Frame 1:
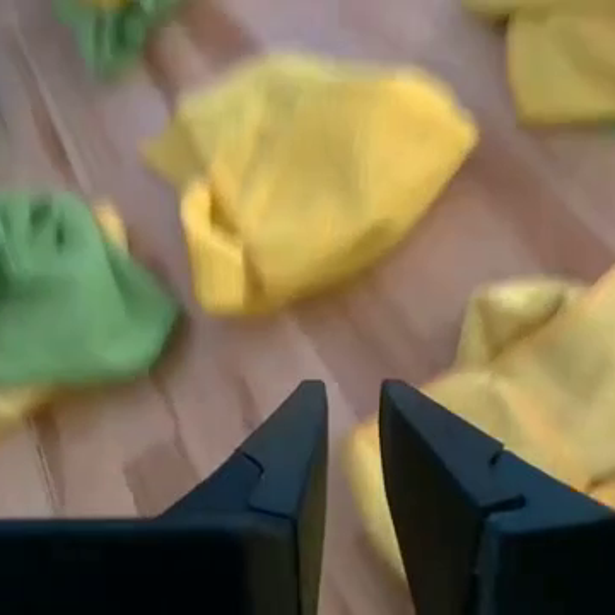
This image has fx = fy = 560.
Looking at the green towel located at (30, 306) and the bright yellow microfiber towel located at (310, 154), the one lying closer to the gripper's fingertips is the bright yellow microfiber towel.
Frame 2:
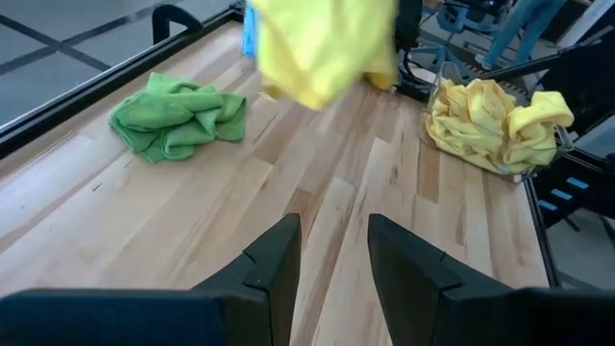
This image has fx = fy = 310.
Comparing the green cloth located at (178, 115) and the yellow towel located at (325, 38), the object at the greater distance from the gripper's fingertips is the green cloth.
